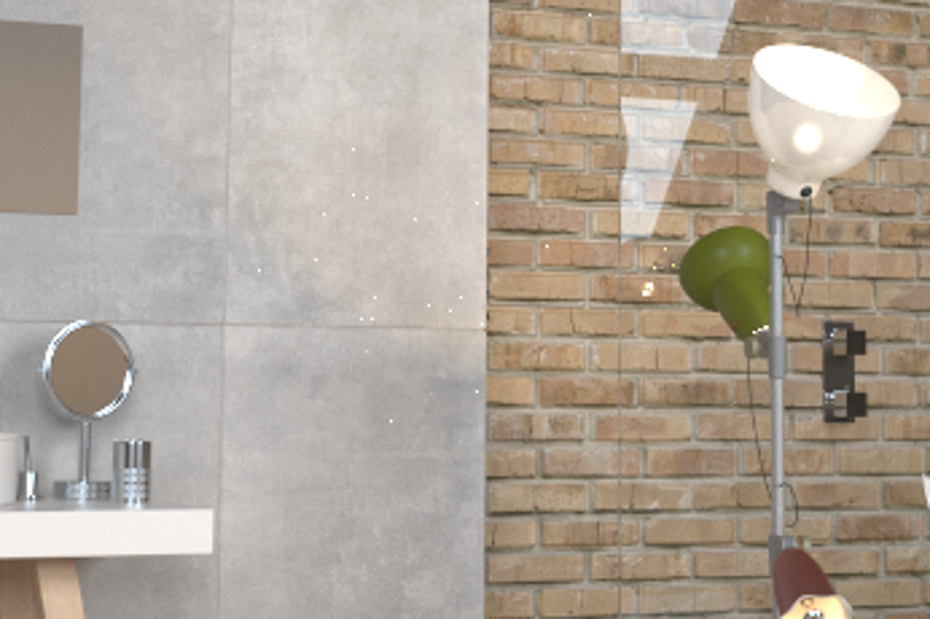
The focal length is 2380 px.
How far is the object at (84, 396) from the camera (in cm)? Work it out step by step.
Endpoints: (80, 319), (102, 503)
Actual span ≈ 35.5 cm
Span in pixels = sqrt((102 - 80)^2 + (503 - 319)^2) = 185 px
Distance from the camera = focal length * actual span / span in pixels = 2380 * 35.5 / 185 = 456.7 cm
